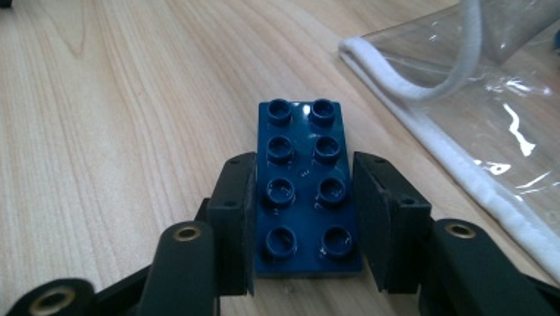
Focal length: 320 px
In camera coordinates, the surface at (78, 13) has a depth of 16.3 centimetres.
The blue brick at (304, 185) has a depth from the camera of 9.3 centimetres.
The camera depth at the surface at (528, 203) is 11.4 centimetres.
